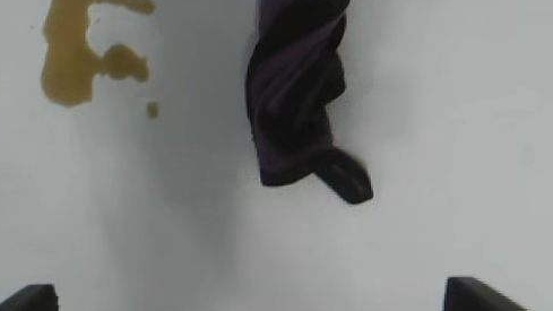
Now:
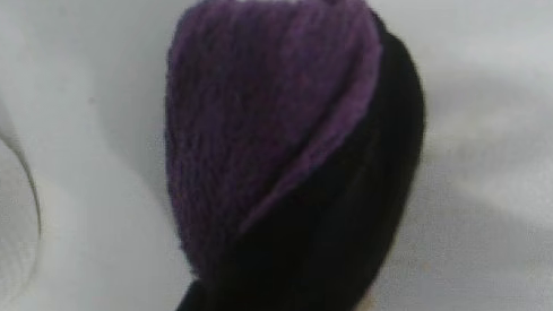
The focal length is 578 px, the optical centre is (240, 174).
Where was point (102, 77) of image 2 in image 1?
out of view
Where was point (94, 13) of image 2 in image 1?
out of view
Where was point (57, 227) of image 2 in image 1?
out of view
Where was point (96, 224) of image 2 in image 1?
out of view
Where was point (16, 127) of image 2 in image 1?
out of view
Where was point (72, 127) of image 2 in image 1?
out of view
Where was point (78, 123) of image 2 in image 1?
out of view
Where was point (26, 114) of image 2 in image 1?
out of view
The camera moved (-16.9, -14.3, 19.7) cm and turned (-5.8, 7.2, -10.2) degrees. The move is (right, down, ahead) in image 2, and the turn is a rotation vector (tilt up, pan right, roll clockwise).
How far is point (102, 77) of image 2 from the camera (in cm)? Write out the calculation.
Match in image 1: out of view, so can't triangulate
Depth by eye ≈ 13.8 cm
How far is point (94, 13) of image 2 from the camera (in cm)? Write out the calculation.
Match in image 1: out of view, so can't triangulate
Depth by eye ≈ 13.6 cm
